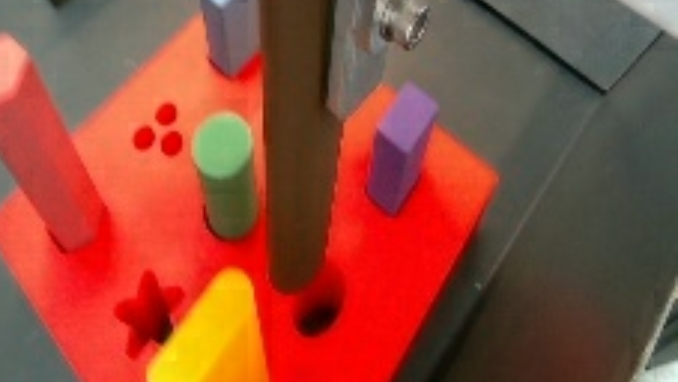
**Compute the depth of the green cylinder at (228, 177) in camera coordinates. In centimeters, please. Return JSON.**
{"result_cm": 23.9}

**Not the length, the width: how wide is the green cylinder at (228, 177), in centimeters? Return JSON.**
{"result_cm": 2.7}

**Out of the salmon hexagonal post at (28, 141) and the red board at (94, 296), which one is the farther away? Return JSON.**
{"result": "red board"}

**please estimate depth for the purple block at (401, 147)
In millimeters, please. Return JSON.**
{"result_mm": 242}

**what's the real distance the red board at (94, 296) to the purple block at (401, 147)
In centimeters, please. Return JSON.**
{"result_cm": 18.2}

